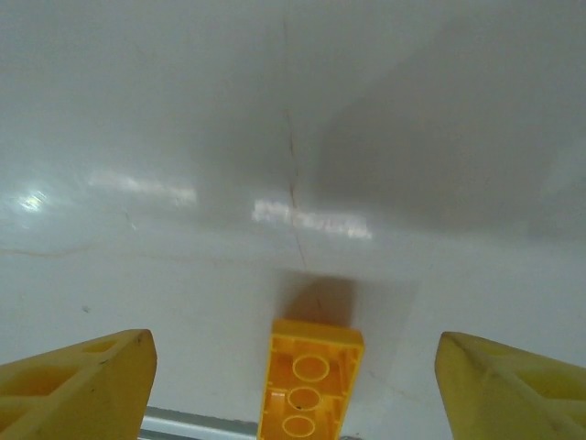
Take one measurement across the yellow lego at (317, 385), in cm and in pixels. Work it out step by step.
True size ~ 3.1 cm
Edges: (266, 378), (350, 390)
Size in pixels = sqrt((350 - 266)**2 + (390 - 378)**2) = 85 px
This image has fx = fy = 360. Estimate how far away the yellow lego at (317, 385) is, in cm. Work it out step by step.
Distance from the camera = focal length * true size / size in pixels = 360 * 3.1 / 85 = 13.1 cm
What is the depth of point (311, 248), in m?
0.130
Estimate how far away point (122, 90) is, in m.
0.110
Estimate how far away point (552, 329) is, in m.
0.139
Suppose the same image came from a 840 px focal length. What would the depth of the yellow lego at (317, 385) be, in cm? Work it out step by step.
Distance from the camera = focal length * true size / size in pixels = 840 * 3.1 / 85 = 30.6 cm
